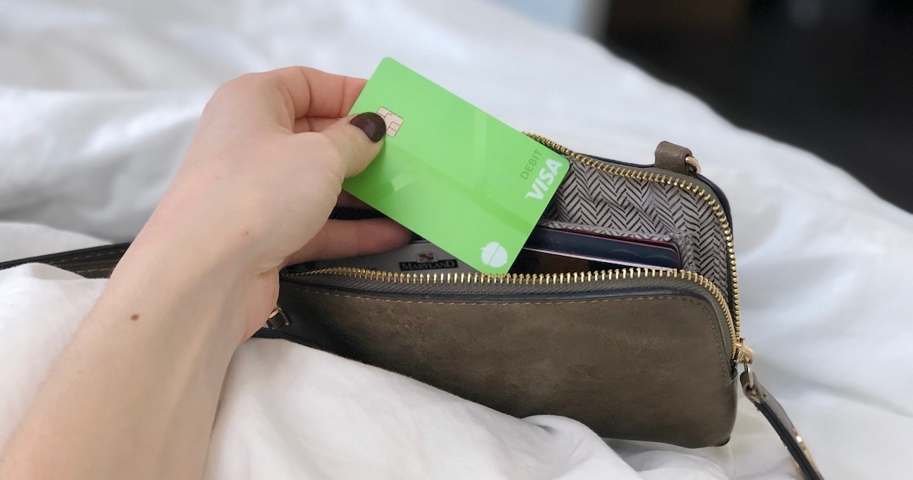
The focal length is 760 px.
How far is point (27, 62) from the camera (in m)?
0.404
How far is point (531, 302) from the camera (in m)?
0.285
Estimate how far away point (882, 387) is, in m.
0.370
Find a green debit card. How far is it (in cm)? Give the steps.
Location: (453, 170)
Endpoints: (362, 93), (529, 234)
Span in pixels = sqrt((529 - 362)^2 + (234 - 93)^2) = 219 px
Real span: about 8.8 cm
Distance = focal length * real span / span in pixels = 760 * 8.8 / 219 = 30.5 cm
